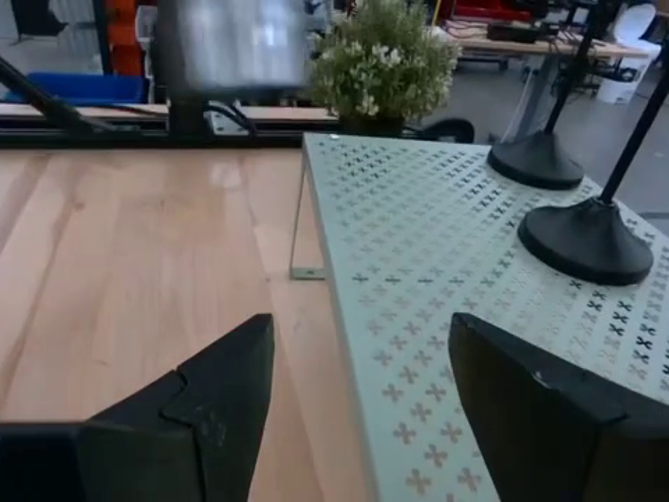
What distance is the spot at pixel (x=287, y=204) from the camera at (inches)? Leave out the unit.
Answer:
21.1
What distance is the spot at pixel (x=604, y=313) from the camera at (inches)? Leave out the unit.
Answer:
8.5
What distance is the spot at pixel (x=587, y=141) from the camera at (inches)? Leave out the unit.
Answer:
139.9
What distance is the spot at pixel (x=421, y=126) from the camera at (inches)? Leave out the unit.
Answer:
29.2
